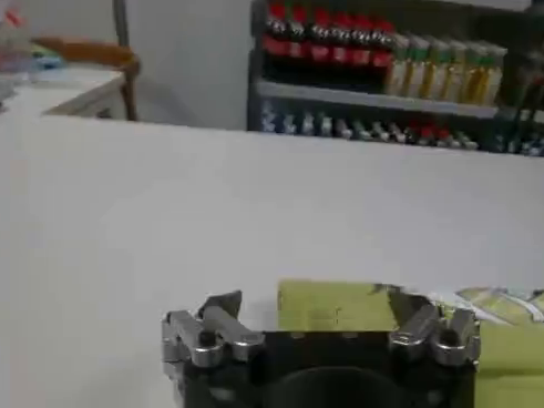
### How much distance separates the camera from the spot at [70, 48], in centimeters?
Estimated at 150.2 centimeters.

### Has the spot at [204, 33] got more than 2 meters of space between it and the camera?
No.

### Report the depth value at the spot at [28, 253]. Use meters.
It's about 0.313 meters away.

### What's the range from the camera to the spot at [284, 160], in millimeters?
Its depth is about 525 millimeters.

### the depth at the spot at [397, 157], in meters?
Maybe 0.569 meters.

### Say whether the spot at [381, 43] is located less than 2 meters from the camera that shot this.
Yes.

